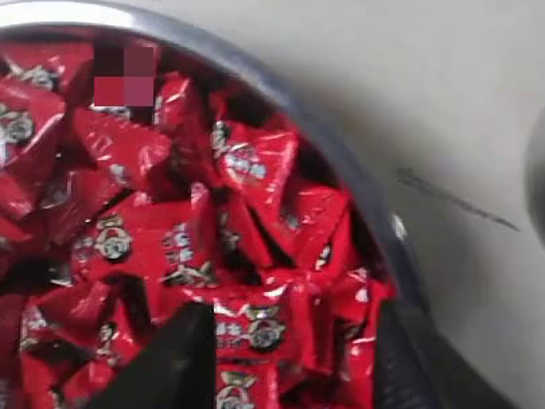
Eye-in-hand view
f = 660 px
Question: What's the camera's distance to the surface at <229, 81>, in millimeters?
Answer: 202 mm

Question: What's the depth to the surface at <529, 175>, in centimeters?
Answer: 20.2 cm

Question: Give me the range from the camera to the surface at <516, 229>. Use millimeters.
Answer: 212 mm

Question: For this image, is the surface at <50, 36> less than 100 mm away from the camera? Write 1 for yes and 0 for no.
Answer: 0

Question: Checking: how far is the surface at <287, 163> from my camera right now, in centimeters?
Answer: 20.1 cm

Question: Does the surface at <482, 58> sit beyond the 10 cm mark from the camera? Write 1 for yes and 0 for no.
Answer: 1

